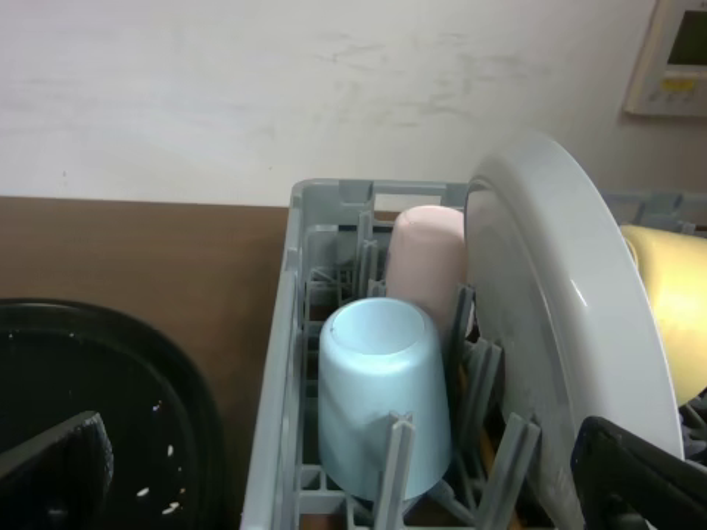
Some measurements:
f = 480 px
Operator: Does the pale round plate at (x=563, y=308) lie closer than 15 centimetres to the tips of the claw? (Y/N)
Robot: Y
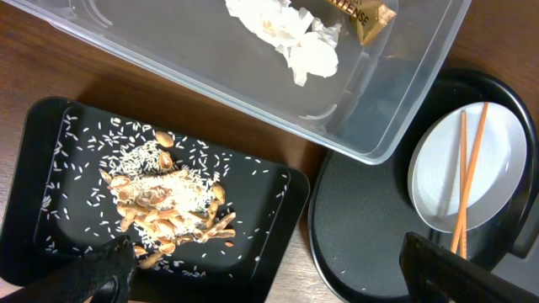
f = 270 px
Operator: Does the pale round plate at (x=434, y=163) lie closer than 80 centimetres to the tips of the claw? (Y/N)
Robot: Y
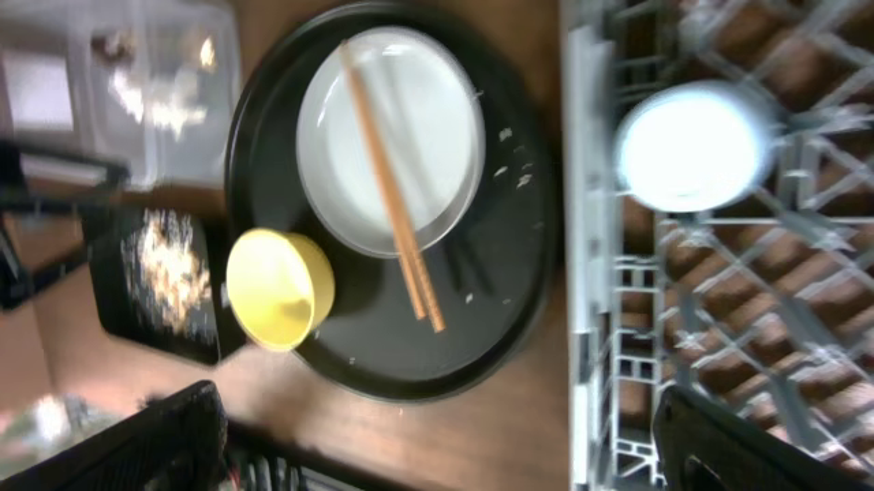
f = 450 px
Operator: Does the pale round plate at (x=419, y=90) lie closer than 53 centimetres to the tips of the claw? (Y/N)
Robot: Y
